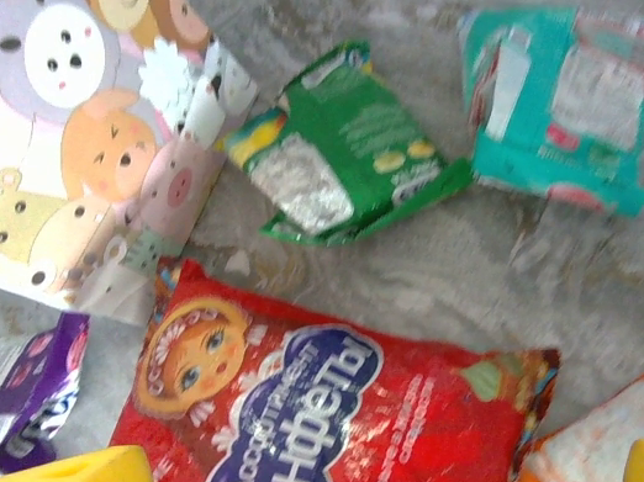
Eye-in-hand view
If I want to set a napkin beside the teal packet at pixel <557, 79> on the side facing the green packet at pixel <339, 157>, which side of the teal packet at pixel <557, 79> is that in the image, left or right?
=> left
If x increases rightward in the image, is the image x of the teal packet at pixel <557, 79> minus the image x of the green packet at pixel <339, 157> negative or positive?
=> positive
